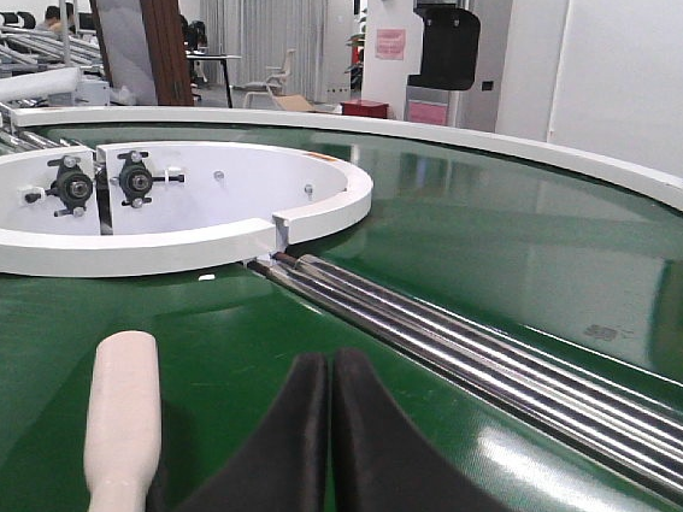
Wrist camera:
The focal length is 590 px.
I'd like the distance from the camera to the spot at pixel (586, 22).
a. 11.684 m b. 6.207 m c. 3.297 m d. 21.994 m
c
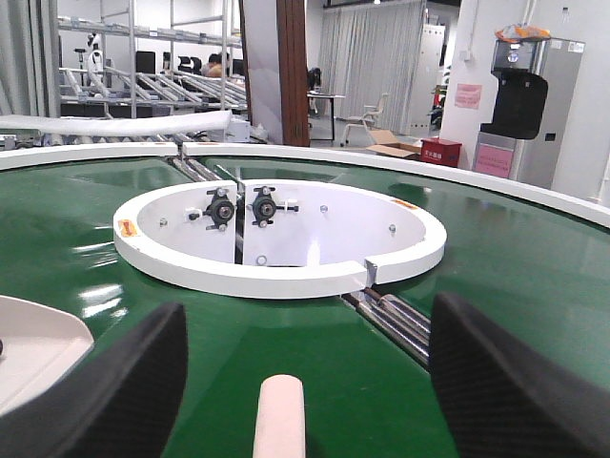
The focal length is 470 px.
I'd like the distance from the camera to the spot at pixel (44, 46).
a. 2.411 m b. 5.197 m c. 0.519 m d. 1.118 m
a
